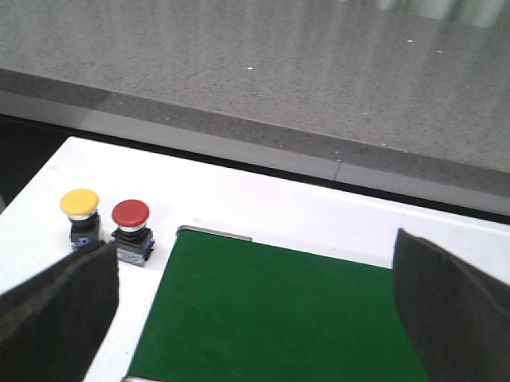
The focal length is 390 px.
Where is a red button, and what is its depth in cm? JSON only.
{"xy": [130, 212], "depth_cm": 41.8}
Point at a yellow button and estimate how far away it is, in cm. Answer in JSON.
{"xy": [78, 202], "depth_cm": 41.9}
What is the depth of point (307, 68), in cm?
68.8
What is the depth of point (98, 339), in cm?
9.5
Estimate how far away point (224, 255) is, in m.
0.396
